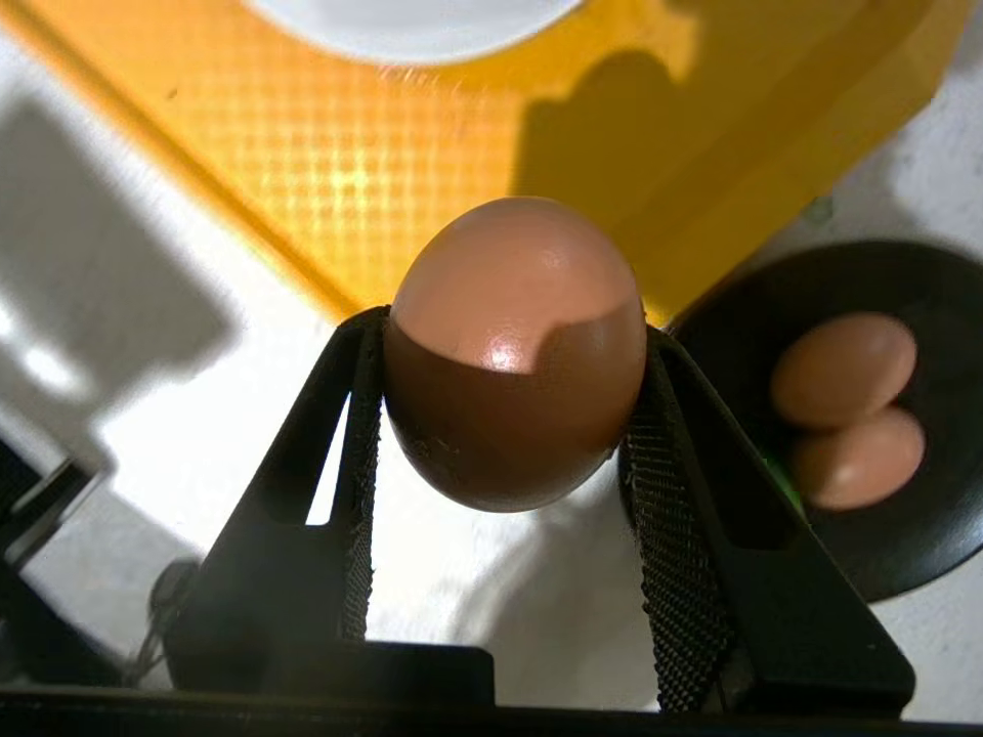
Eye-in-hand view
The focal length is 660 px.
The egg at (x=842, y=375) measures 0.042 meters across.
